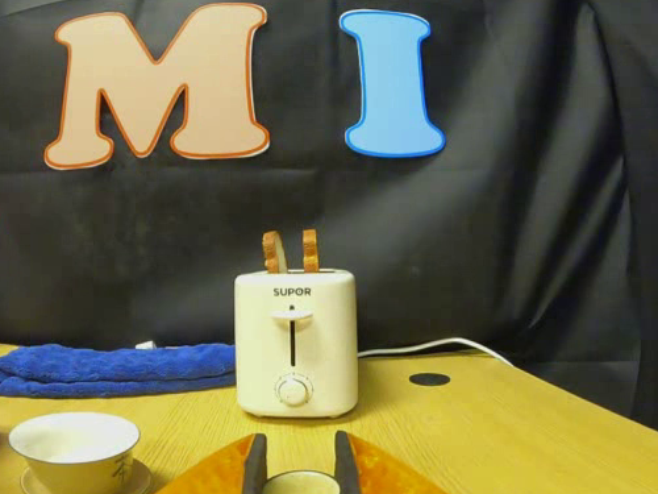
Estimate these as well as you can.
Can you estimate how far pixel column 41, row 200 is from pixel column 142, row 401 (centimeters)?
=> Best guess: 44 cm.
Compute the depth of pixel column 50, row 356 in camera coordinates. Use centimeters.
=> Roughly 46 cm.
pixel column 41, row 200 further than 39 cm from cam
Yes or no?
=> Yes
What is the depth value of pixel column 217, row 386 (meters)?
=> About 0.51 m from the camera.
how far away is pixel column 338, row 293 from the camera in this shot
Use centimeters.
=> Around 41 cm.
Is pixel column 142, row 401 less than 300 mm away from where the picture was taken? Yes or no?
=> No
